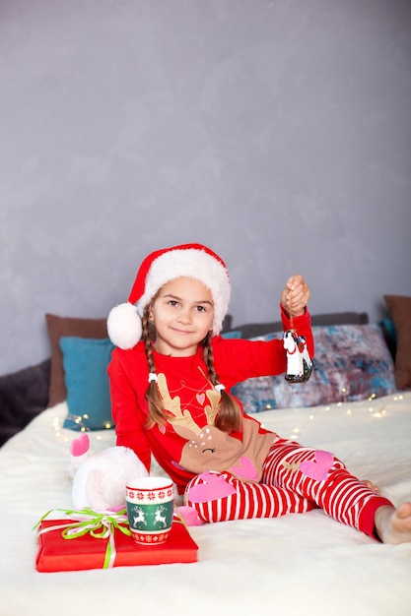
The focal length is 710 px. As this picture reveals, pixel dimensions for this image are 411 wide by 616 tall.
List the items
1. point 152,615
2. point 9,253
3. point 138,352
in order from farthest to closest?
point 9,253 → point 138,352 → point 152,615

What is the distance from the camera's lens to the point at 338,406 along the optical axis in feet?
8.49

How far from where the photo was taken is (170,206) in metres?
2.96

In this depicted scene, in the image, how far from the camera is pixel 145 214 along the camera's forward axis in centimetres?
293

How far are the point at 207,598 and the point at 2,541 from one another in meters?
0.52

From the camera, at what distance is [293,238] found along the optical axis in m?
3.13

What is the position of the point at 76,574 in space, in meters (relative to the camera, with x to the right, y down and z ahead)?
(-0.21, 0.43, 1.14)

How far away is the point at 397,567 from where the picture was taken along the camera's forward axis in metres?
1.16

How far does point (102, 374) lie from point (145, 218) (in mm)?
774

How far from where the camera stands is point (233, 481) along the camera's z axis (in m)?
1.57

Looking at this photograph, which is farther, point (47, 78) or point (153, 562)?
point (47, 78)

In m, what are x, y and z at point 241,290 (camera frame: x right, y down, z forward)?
(0.16, -0.07, 3.06)

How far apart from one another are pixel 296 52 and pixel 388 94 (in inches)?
19.7

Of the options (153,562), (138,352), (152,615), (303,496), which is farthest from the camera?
(138,352)

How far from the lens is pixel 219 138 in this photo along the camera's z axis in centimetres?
303

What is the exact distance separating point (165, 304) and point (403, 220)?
1.85 meters

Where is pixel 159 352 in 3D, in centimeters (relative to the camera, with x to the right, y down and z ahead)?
(-12, 12, 187)

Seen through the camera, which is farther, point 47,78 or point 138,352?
point 47,78

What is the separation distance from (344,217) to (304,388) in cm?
95

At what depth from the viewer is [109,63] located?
9.47ft

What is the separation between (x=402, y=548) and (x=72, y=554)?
57cm

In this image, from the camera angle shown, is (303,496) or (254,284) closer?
(303,496)

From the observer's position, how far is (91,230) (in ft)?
9.43
